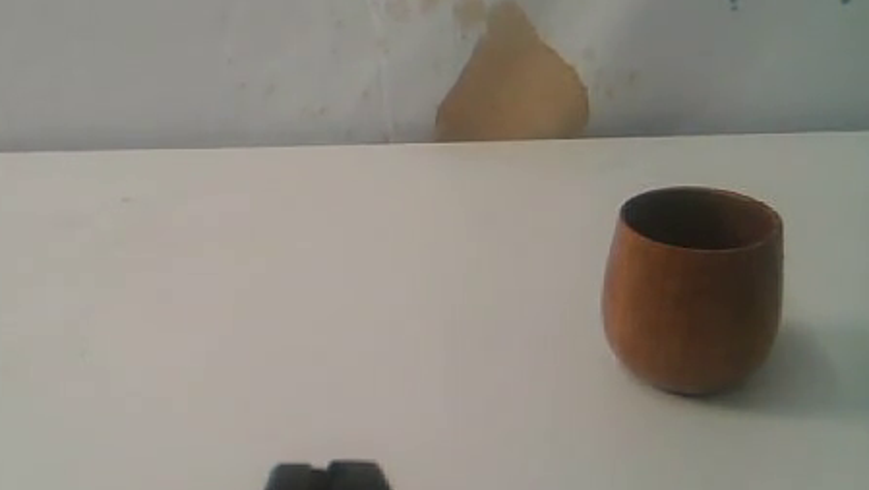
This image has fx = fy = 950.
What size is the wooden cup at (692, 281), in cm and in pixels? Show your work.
Real size: about 9.2 cm
Edges: (685, 394), (699, 189)
Size in the image = sqrt((699 - 685)^2 + (394 - 189)^2) = 205 px
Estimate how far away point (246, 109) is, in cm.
73.5
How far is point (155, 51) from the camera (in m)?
0.723
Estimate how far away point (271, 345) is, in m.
0.485
